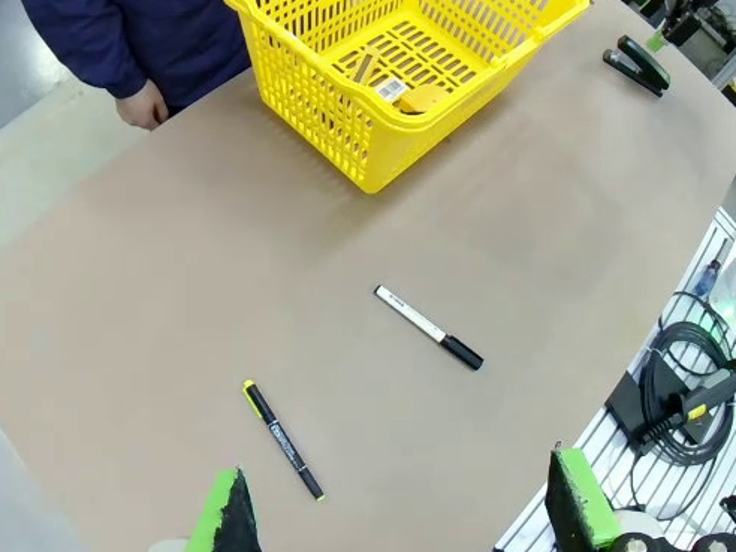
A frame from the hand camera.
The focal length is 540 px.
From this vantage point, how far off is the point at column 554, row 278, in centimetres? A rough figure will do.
62 cm

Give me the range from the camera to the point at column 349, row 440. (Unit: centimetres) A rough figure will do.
51 cm

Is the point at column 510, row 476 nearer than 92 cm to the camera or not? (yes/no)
Yes

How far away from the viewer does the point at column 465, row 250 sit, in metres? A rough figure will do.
0.61 m

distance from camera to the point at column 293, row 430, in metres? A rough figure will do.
0.51 m

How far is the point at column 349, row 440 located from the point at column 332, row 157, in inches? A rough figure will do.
12 in

